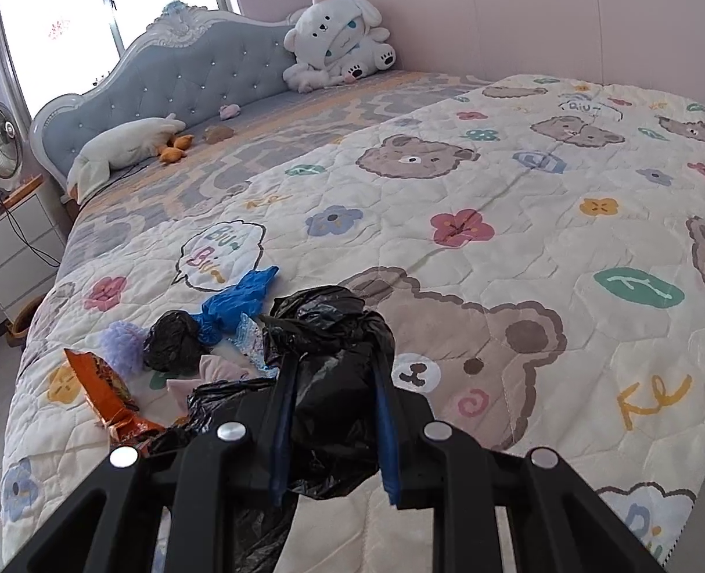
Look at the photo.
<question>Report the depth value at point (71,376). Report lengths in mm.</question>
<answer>The depth is 327mm.</answer>
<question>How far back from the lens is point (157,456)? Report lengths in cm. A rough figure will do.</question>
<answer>Roughly 7cm.</answer>
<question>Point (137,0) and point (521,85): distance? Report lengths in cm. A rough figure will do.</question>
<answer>About 220cm apart.</answer>
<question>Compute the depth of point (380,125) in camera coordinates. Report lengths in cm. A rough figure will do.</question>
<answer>Roughly 86cm.</answer>
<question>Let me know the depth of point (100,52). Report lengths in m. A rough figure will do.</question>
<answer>Approximately 1.38m.</answer>
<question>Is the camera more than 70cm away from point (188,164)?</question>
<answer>yes</answer>
